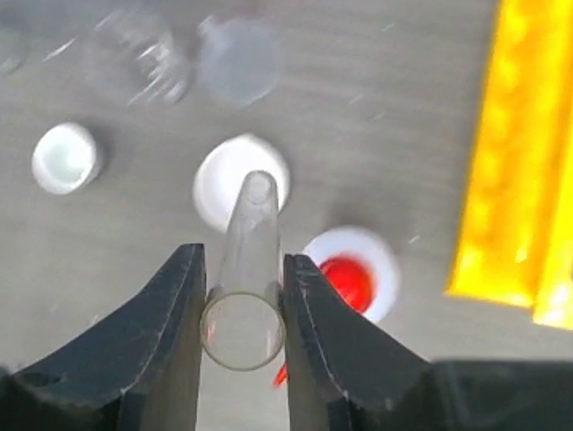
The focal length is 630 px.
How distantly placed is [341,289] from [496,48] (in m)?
0.221

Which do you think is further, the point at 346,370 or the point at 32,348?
the point at 32,348

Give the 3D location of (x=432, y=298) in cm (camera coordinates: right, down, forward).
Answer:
(10.2, 5.8, 44.7)

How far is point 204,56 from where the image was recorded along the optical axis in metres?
0.468

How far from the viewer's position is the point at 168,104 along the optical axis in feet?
1.547

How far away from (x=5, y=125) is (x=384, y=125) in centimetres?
29.9

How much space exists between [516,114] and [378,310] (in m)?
0.174

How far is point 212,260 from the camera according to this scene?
1.537ft

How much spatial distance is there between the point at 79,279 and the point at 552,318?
33.4 centimetres

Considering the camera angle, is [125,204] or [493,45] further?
[125,204]

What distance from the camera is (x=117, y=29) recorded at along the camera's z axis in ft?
1.561

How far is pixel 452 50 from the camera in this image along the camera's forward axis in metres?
0.444

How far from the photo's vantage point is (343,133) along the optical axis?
454 millimetres

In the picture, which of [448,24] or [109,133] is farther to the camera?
[109,133]

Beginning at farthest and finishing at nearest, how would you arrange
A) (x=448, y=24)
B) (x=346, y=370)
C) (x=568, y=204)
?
(x=448, y=24) → (x=568, y=204) → (x=346, y=370)

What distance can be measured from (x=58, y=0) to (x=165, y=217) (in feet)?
0.638

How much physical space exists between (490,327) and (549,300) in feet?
0.321

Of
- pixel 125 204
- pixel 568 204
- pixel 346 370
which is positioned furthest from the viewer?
pixel 125 204

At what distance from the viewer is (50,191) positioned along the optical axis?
0.485 metres

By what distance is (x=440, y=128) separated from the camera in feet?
1.461

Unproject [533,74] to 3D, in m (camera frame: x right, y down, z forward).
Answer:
(0.163, -0.093, 0.418)

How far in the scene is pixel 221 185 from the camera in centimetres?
45.3

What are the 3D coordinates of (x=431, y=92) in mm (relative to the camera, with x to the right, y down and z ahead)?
(102, -87, 446)
